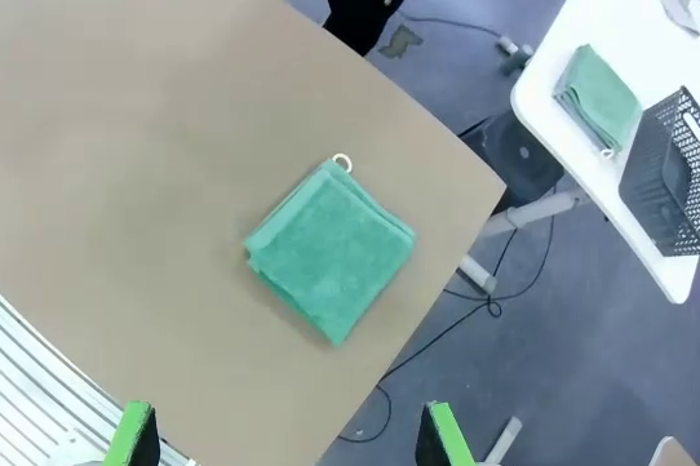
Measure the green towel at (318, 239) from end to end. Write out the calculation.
True span ≈ 16.8 cm
Edge pixels: (281, 205), (378, 293)
Apparent span = sqrt((378 - 281)^2 + (293 - 205)^2) = 131 px
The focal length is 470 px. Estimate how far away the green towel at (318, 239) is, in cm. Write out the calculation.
Depth = focal length * true span / apparent span = 470 * 16.8 / 131 = 60.3 cm
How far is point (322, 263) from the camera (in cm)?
58.5
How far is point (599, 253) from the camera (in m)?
1.74
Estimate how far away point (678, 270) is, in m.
0.75
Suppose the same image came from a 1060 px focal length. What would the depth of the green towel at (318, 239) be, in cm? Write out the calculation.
Depth = focal length * true span / apparent span = 1060 * 16.8 / 131 = 135.9 cm
